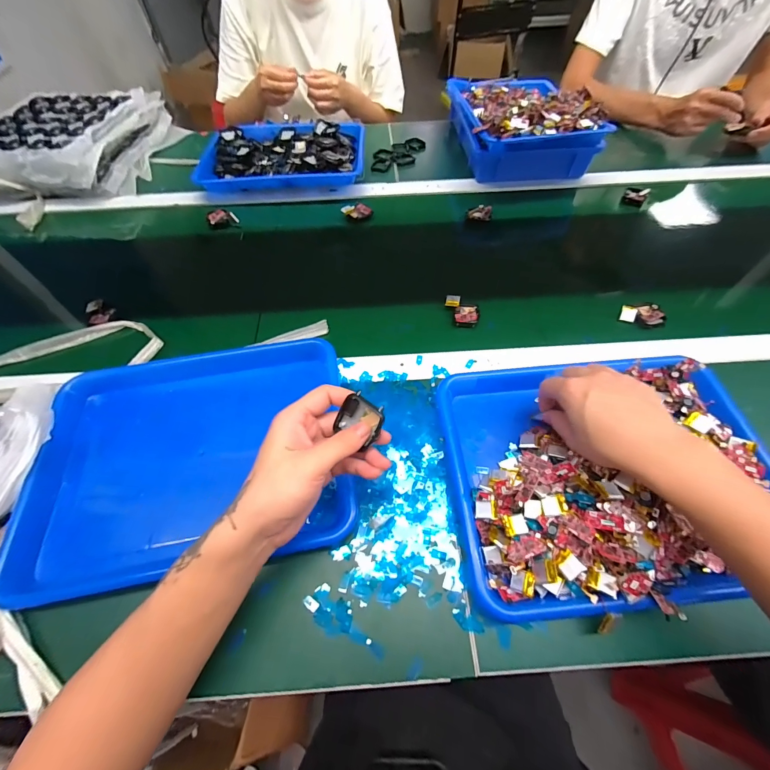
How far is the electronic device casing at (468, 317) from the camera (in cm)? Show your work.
Opposite edges: (453, 316), (479, 316)
Actual size ≈ 3.9 cm
Size in pixels = 479 - 453 = 26 px
Focal length ≈ 340 px
Distance = focal length × actual size / size in pixels = 340 × 3.9 / 26 = 51.0 cm
